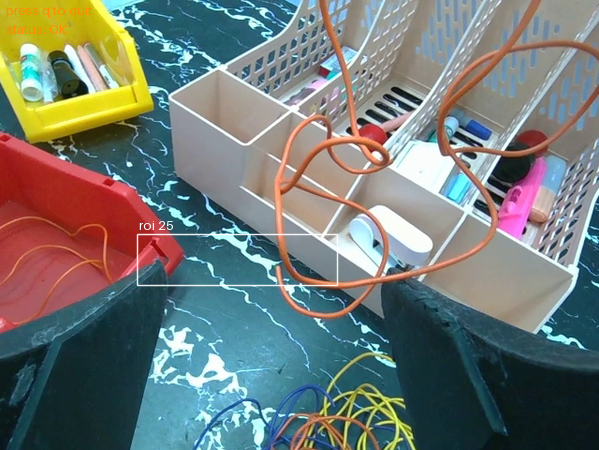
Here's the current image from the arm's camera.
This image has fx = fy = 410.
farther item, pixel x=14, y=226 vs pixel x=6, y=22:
pixel x=6, y=22
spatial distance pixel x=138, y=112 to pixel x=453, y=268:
12.9 inches
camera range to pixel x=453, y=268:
13.4 inches
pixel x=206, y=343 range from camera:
11.7 inches
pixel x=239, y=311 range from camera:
12.5 inches
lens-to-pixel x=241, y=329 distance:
12.2 inches
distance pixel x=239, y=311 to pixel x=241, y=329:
0.6 inches
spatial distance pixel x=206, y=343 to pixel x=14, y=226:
7.4 inches
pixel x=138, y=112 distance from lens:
15.5 inches
